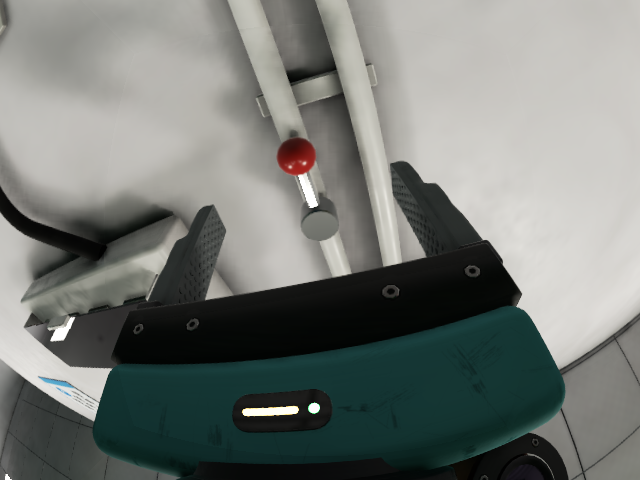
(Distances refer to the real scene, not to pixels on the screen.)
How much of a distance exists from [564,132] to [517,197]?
11.4 centimetres

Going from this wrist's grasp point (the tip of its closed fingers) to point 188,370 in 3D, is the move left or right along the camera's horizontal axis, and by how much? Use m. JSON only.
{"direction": "left", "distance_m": 0.020}

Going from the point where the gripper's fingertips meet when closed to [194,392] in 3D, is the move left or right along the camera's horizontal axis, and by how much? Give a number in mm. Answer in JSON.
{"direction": "left", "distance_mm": 17}

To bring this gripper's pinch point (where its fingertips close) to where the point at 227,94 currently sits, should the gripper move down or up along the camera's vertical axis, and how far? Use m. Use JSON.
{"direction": "up", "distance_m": 0.103}

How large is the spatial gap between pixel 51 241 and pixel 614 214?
3.102 feet

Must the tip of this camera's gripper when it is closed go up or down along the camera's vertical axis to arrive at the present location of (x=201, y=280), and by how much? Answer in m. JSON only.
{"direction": "down", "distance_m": 0.042}

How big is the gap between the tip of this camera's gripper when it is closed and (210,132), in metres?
0.14

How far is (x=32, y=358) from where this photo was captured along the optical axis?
596 millimetres

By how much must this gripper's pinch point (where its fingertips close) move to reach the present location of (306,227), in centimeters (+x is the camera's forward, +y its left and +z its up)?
(7.6, 0.1, -1.3)

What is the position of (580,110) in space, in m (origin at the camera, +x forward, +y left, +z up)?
(0.211, -0.335, 0.166)

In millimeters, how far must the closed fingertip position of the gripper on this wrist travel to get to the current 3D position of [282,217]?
145

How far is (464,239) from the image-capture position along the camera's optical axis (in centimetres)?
8.4

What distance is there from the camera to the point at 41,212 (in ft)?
0.82

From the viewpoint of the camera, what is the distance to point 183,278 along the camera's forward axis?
10.4 centimetres

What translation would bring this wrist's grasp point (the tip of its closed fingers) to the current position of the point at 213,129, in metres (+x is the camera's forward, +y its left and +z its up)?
(0.076, 0.088, 0.078)

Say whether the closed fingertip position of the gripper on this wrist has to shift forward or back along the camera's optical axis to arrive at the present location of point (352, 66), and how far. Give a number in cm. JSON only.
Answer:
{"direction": "forward", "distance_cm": 2.1}

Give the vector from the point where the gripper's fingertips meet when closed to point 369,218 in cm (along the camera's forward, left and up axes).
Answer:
(14.9, -6.4, 0.0)

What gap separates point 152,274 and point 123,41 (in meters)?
0.24

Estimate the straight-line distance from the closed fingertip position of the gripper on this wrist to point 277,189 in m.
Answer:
0.13

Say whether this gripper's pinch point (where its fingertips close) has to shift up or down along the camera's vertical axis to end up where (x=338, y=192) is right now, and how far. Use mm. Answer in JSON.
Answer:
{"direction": "up", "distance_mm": 25}
